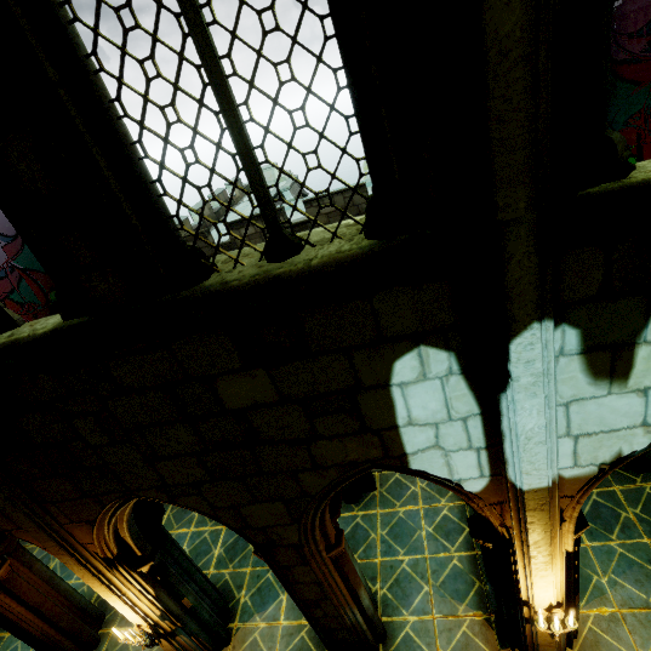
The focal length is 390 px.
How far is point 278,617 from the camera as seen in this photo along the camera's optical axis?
7643 millimetres

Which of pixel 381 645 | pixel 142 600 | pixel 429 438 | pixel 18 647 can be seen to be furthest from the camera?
pixel 18 647

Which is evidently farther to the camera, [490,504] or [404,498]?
[404,498]

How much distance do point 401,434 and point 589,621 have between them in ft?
18.1

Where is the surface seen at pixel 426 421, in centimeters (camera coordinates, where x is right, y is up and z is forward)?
(94, -89, 362)

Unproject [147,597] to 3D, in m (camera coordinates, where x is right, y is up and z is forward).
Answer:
(-2.79, -4.25, 6.29)

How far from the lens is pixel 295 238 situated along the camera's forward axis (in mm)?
3090

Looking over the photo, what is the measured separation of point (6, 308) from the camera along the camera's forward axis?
3.74 m

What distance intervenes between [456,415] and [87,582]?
5855mm

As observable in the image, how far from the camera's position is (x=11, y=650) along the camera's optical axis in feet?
28.9

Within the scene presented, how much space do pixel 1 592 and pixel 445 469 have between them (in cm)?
805

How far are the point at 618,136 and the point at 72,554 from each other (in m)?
7.44

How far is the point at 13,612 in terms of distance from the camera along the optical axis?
7.17m

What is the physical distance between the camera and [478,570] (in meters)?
7.21

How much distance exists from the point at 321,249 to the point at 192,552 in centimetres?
926

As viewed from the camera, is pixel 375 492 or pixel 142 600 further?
pixel 375 492

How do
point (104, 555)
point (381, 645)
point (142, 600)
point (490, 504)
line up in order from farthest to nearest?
point (381, 645), point (142, 600), point (104, 555), point (490, 504)

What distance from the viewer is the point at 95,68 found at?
261 cm

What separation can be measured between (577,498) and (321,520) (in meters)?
2.94

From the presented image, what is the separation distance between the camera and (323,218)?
641 inches

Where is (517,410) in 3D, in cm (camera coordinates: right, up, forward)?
(161, -71, 325)

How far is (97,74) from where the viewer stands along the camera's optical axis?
2619mm

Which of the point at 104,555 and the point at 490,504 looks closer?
the point at 490,504
